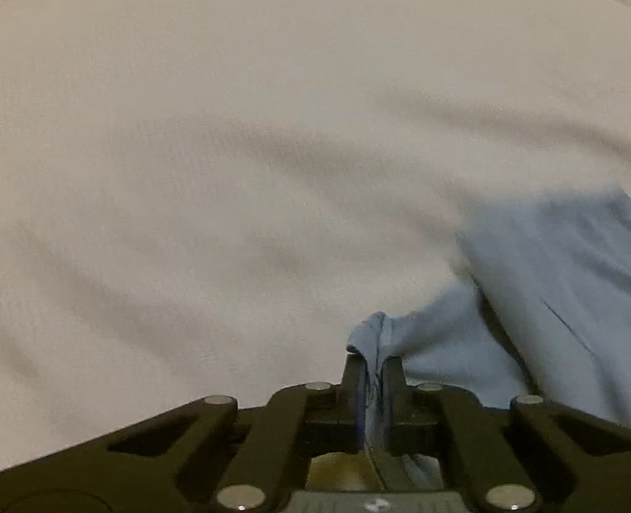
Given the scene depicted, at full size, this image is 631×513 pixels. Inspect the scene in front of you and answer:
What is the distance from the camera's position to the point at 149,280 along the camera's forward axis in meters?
0.197

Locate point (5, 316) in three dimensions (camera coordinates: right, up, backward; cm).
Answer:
(-15.8, -2.8, -18.7)

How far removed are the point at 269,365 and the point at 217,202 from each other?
84mm

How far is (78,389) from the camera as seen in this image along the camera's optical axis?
0.570ft

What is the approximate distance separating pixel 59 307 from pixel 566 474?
20.9cm

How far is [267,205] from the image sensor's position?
8.57 inches

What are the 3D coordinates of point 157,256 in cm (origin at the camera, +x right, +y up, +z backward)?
(-7.4, 0.0, -20.2)

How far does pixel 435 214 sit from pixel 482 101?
107 mm

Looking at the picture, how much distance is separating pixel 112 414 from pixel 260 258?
9.5cm

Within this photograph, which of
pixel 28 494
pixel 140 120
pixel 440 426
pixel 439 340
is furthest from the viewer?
pixel 140 120

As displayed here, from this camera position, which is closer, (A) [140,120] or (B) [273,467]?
(B) [273,467]

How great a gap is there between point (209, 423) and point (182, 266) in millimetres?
125

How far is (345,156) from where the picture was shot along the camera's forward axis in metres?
0.235

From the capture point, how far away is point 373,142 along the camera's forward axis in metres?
0.241

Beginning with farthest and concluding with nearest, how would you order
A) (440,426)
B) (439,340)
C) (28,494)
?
(439,340) → (440,426) → (28,494)

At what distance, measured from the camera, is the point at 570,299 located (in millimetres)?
187

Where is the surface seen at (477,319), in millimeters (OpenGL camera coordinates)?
(71, -28, -189)

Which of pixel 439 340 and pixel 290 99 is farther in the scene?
pixel 290 99

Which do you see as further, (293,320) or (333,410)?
(293,320)

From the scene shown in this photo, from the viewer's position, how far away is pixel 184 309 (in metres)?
0.191

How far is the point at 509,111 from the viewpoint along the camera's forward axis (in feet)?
0.878

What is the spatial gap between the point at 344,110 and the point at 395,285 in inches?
4.47

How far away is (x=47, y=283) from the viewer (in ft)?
0.641
